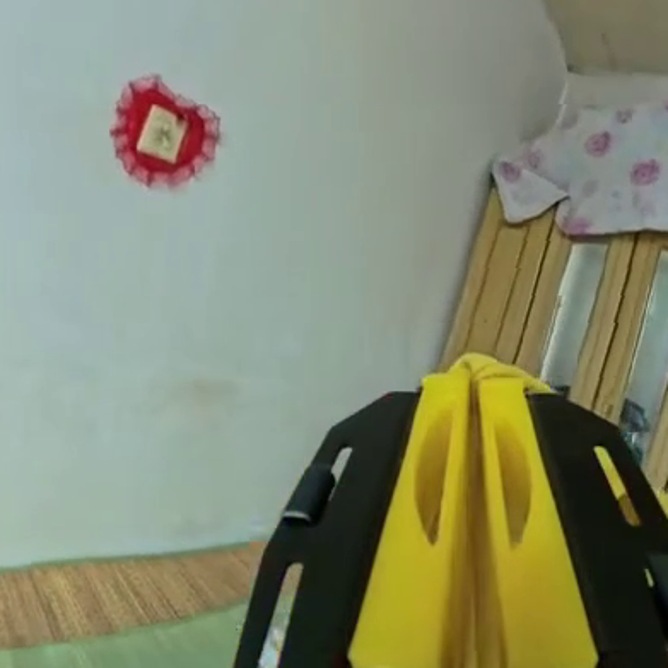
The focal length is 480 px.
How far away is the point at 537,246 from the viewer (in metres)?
2.504

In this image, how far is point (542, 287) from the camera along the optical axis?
2.481 metres

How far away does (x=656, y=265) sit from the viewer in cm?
210.7

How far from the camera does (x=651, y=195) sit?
6.740 ft

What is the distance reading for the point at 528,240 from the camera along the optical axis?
2.535 meters

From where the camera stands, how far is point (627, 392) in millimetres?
2167

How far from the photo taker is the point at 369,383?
96.99 inches
